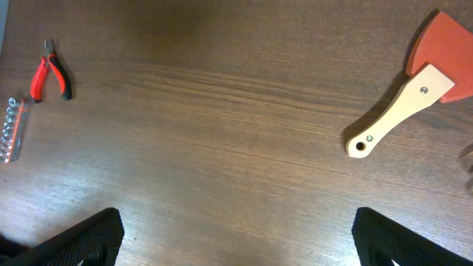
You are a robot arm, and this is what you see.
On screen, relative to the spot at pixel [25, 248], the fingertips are higher.
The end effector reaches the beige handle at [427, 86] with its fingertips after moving 21.2 cm right, 0.9 cm up and 18.9 cm forward.
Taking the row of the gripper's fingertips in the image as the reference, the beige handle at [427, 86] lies above it.
